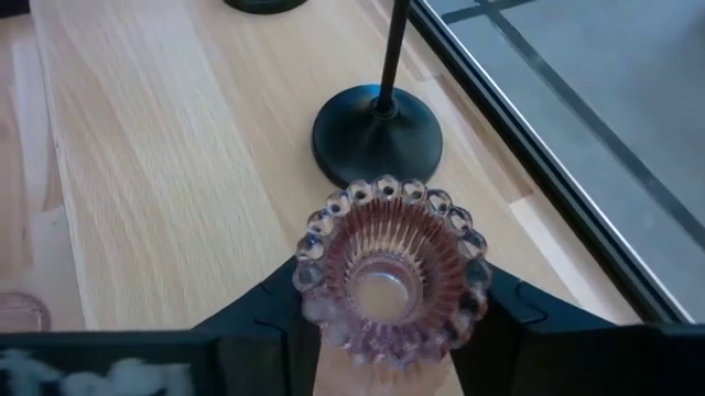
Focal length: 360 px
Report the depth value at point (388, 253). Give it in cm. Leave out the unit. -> 8.4
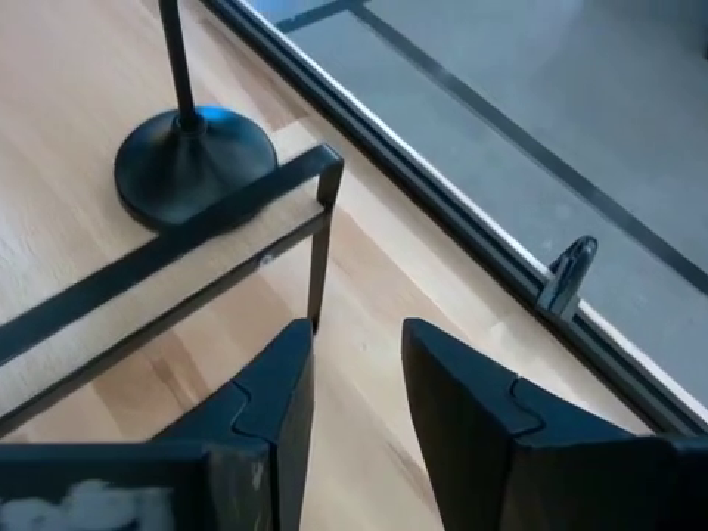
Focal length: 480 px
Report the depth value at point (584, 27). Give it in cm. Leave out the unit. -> 208.8
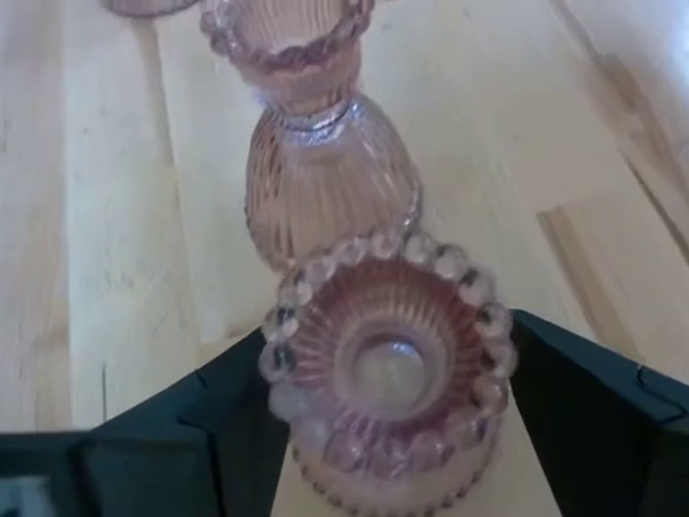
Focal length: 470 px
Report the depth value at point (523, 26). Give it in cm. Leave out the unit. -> 20.9
